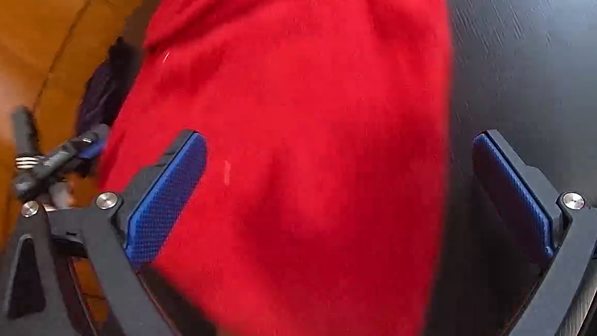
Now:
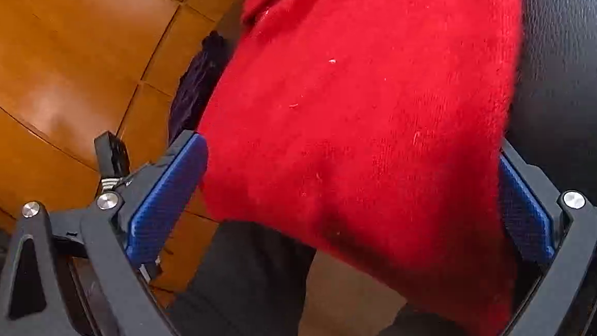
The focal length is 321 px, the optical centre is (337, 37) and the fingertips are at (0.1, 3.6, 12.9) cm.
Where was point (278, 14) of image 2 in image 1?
[176, 67]
